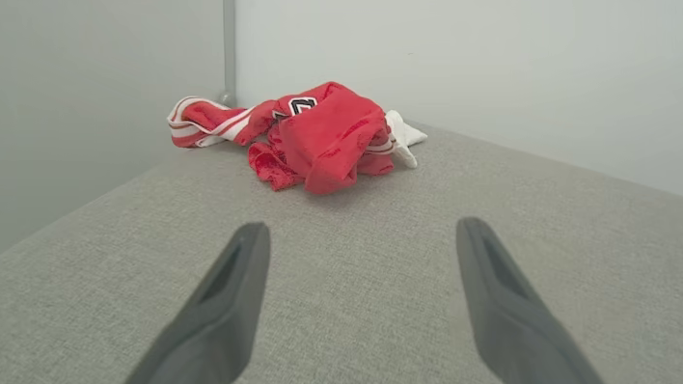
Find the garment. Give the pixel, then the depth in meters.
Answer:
(312, 132), 0.359 meters

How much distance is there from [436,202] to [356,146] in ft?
0.296

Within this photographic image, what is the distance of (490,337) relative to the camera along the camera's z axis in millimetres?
78

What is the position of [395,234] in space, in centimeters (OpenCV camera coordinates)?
(3.9, 3.2, 34.8)

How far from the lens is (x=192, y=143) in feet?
1.647

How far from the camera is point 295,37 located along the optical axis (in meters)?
0.843

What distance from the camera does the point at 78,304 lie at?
0.283 metres

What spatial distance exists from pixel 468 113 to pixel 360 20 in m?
0.231

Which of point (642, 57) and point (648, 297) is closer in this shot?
point (648, 297)

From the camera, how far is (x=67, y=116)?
0.640m

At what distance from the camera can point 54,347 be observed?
25.8 centimetres

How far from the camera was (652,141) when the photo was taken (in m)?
0.641

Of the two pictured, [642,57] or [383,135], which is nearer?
[383,135]

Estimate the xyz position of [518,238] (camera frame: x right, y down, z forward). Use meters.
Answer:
(0.135, 0.036, 0.353)

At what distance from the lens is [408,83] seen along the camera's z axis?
0.780m

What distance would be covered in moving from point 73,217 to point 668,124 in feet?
2.332

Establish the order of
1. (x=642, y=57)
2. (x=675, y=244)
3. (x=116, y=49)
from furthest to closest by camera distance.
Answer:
(x=116, y=49)
(x=642, y=57)
(x=675, y=244)

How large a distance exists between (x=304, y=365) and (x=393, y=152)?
0.250 metres
